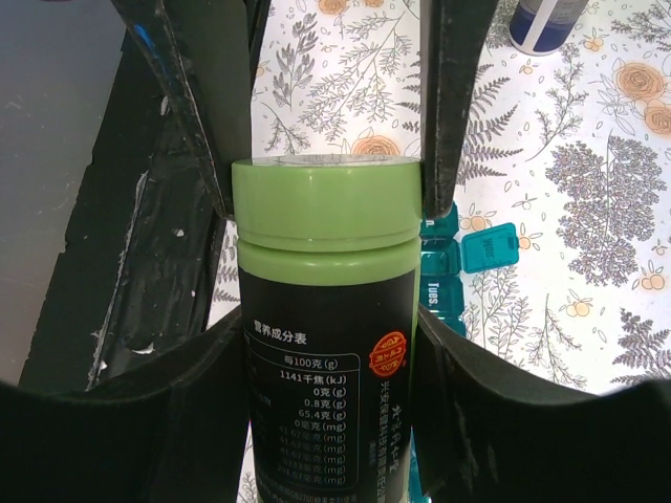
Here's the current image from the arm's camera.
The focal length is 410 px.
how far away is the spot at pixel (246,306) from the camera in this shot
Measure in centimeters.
Roughly 10.6 cm.
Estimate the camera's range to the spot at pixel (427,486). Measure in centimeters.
Roughly 11.2 cm.
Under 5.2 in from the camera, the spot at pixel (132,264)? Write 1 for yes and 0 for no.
0
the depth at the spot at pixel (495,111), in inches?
Roughly 13.6 in.
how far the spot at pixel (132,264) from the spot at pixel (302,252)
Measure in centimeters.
Roughly 27.5 cm.
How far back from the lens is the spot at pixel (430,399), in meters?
Roughly 0.106 m.
